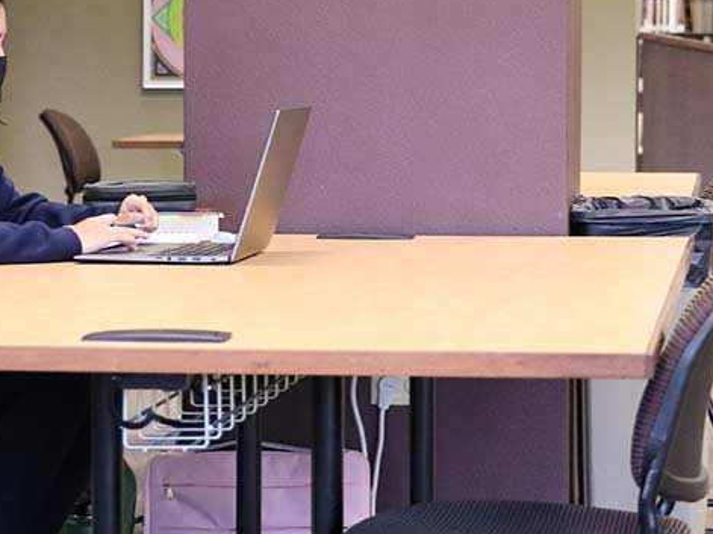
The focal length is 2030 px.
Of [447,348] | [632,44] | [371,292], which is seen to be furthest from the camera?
[632,44]

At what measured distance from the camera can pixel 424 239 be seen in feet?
12.2

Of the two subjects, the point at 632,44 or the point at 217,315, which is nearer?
the point at 217,315

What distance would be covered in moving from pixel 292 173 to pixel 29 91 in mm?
5111

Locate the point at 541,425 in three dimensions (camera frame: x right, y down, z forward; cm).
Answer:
(35, 30, 387)

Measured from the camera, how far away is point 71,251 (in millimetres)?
3275

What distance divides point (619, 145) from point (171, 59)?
75.8 inches

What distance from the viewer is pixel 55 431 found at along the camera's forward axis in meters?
3.17

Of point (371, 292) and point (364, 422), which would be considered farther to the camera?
point (364, 422)

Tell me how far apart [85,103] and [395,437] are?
16.5 feet

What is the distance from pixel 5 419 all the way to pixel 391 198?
1.00m

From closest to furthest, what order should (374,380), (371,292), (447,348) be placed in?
1. (447,348)
2. (371,292)
3. (374,380)

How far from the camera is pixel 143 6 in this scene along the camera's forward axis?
28.1ft

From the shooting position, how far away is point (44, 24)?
340 inches

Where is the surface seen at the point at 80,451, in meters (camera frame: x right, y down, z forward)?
(-0.44, 0.29, 3.28)

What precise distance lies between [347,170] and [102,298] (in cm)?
123

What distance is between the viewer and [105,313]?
2537 millimetres

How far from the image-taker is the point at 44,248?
3256 mm

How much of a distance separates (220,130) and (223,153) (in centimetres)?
4

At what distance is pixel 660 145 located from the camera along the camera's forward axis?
25.7 ft

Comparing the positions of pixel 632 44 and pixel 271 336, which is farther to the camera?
pixel 632 44

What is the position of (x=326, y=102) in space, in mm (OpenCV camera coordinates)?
(-58, -316, 3881)

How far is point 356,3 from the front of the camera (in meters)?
3.86
